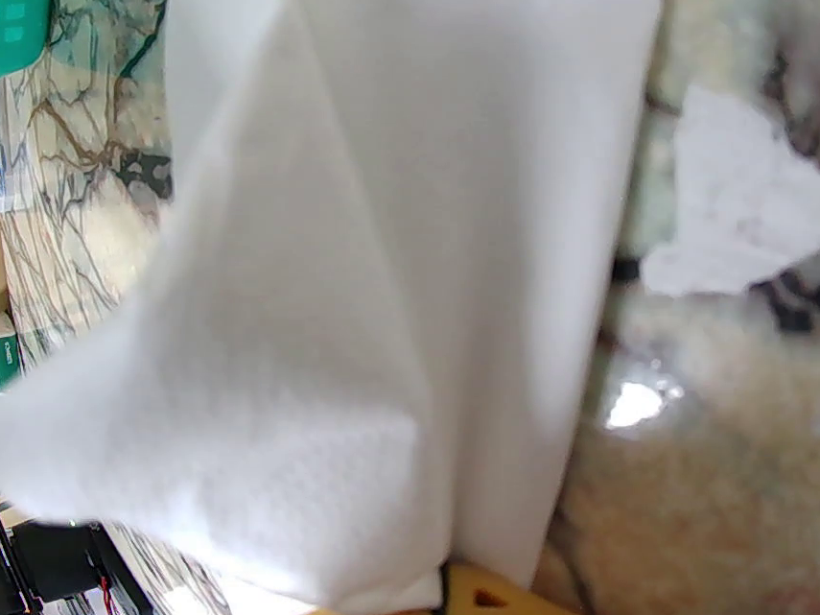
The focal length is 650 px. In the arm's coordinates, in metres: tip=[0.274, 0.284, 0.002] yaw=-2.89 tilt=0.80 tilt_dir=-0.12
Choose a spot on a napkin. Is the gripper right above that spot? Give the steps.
Napkin: at (427, 159)
Where the gripper would land: (466, 540)
Error right in the image ~ 0.004 m
Error up in the image ~ 0.059 m
Image right, in the arm's axes = (cos(yaw), sin(yaw)) = (cos(-2.89), sin(-2.89)) = (-0.969, -0.249)
Image up, in the arm's axes = (-sin(yaw), cos(yaw)) = (0.249, -0.969)
Move = error right * image right + error up * image up = 0.004 * (-0.969, -0.249) + 0.059 * (0.249, -0.969) = (0.011, -0.058) m
Goal = tip + move = (0.274, 0.284) + (0.011, -0.058) = (0.285, 0.226) m
Length of the move = sqrt(0.011**2 + (-0.058)**2) = 0.059 m
Lined up (within 0.02 m)? 0.059 >= 0.02, so no
